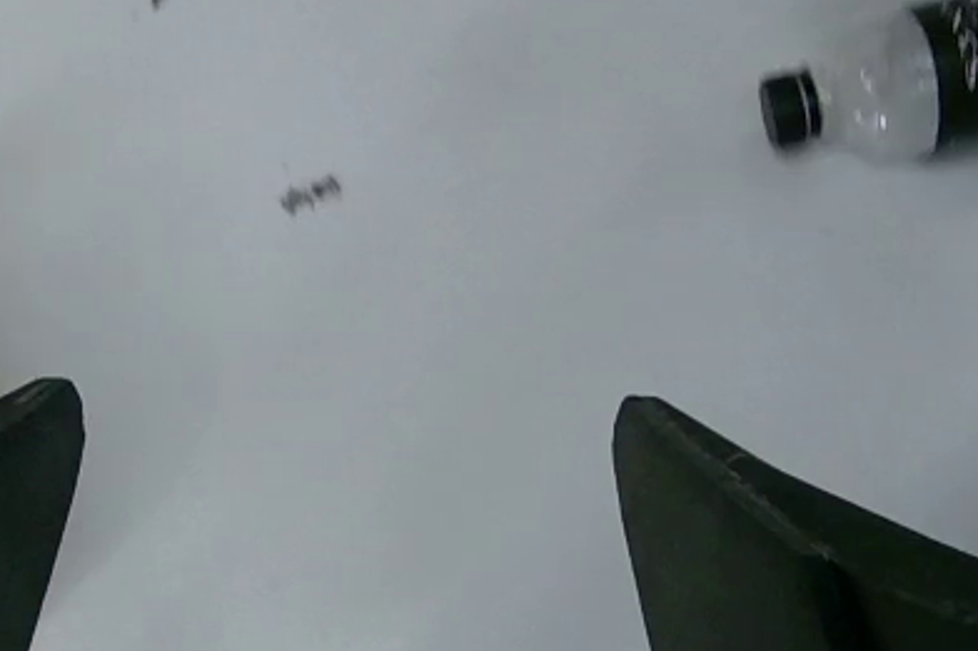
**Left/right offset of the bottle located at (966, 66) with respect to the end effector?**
right by 236 mm

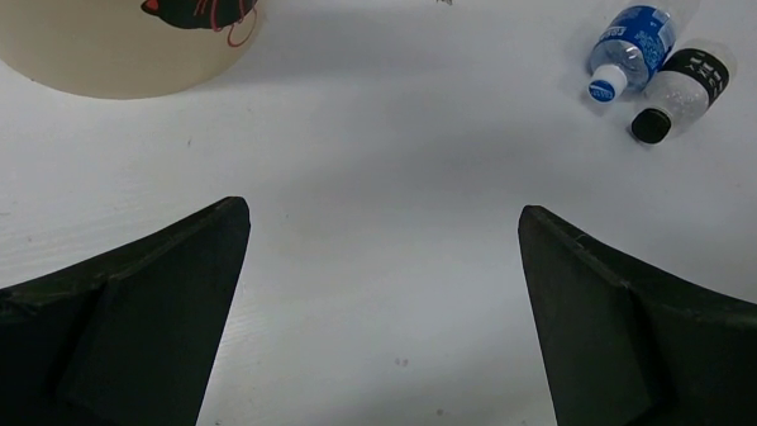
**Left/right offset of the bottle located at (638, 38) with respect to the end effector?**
right by 226 mm

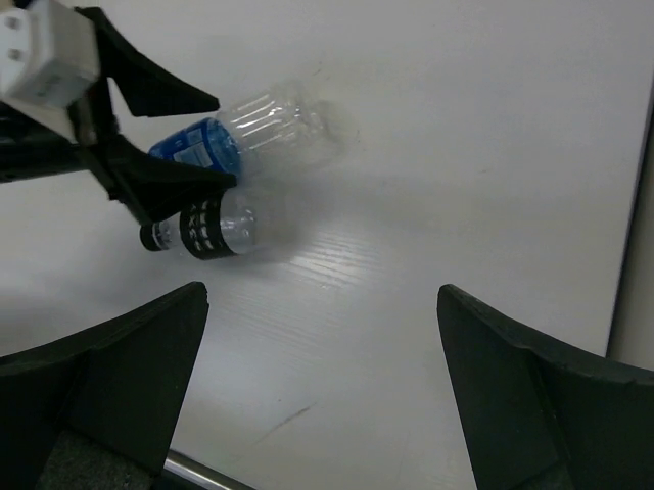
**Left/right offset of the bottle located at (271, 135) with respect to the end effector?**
left by 63 mm

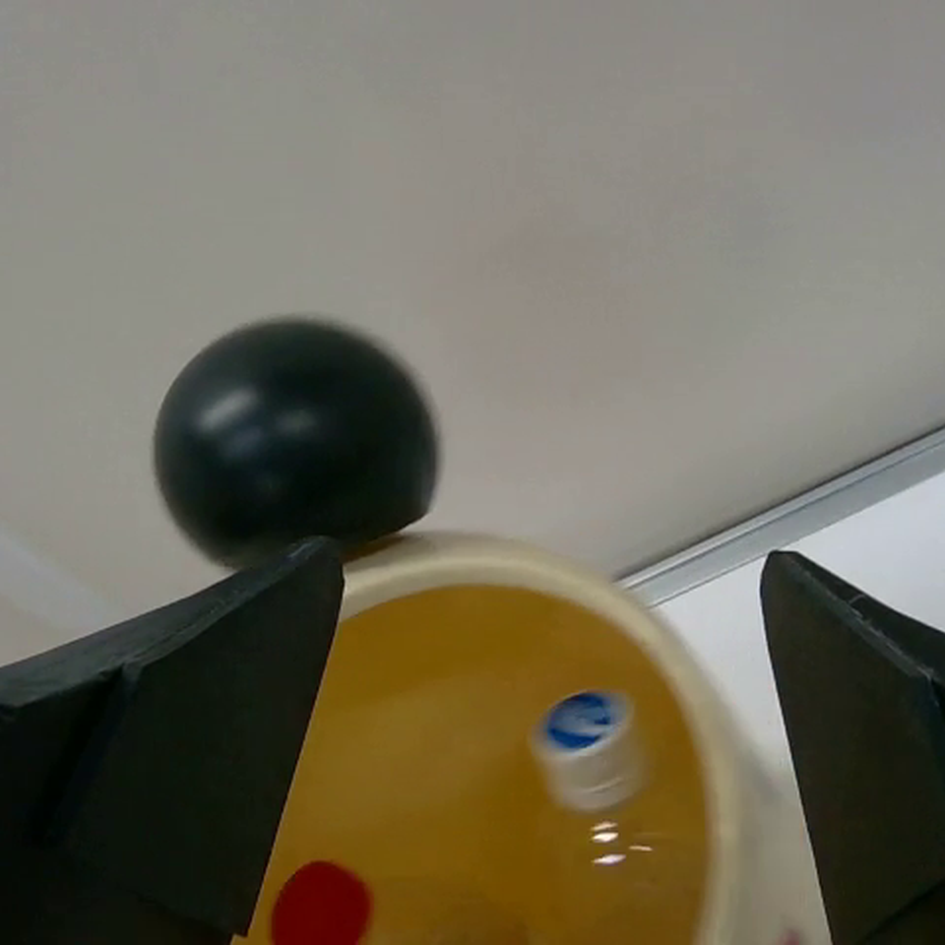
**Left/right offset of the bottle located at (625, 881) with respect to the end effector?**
right by 20 mm

